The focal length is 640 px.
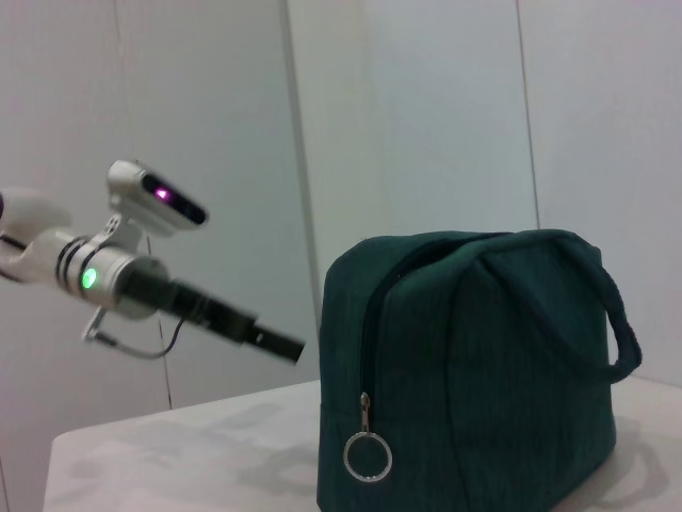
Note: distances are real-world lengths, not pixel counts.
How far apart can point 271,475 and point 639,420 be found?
315mm

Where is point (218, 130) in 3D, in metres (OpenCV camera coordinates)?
(-0.270, -0.267, 1.355)

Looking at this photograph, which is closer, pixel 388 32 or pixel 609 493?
pixel 609 493

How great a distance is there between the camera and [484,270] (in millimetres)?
385

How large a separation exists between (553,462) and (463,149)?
50.9cm

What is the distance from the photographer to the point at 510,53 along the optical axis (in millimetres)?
740

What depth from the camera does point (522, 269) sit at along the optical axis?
15.91 inches

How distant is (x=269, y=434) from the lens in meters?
0.634

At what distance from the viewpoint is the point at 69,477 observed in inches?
22.24

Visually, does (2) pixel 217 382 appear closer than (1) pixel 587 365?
No

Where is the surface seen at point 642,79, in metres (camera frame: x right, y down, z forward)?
(0.268, -0.163, 0.595)

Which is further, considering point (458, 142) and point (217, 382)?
point (217, 382)

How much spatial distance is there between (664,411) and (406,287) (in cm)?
32.9

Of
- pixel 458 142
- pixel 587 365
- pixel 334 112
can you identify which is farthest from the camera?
pixel 334 112

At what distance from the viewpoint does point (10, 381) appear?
131.7cm

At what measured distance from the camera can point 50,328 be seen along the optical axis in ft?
4.343

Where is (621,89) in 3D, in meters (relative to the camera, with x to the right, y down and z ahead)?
(0.258, -0.159, 0.615)

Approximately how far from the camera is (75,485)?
1.791 ft

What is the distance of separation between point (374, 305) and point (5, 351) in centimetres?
117.7

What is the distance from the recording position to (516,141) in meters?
0.753

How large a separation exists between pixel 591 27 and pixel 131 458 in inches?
23.55

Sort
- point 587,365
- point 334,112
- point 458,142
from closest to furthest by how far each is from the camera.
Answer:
point 587,365 < point 458,142 < point 334,112

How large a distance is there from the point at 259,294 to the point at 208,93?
43.6 centimetres
